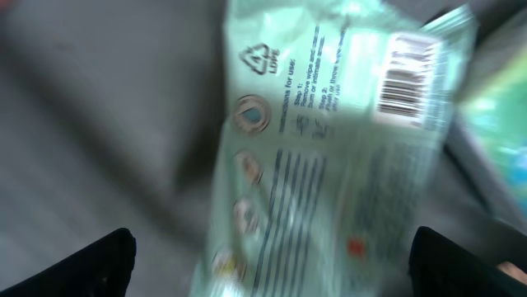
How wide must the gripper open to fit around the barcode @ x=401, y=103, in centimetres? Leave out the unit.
1.6
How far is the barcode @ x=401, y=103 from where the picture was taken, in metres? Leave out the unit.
0.084
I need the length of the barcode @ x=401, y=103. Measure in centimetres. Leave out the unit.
2.8
